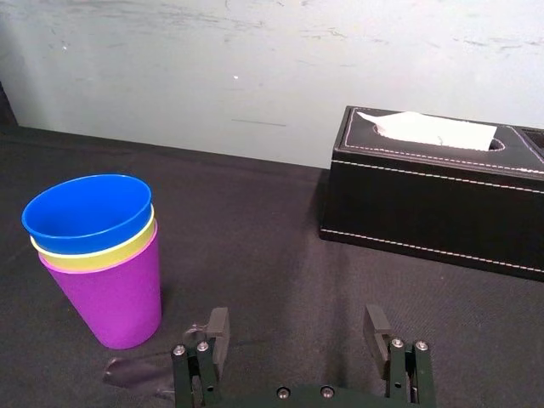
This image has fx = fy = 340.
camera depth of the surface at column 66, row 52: 74.5 centimeters
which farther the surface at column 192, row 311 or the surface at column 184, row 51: the surface at column 184, row 51
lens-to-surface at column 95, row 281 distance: 17.3 centimeters
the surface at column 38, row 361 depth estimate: 21.5 centimeters
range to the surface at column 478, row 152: 28.0 centimeters
